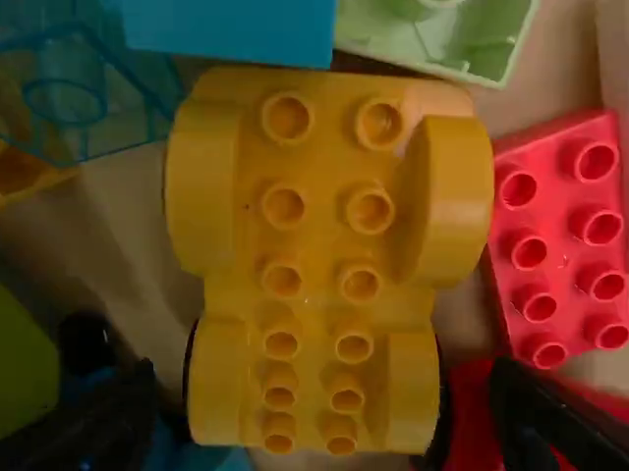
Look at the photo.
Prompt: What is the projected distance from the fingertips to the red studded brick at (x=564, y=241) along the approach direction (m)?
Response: 0.012 meters

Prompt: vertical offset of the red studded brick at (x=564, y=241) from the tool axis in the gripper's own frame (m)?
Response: Up 0.032 meters

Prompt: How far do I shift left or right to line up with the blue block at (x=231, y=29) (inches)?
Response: Left 0.6 inches

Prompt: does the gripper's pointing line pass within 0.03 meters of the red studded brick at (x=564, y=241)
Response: No

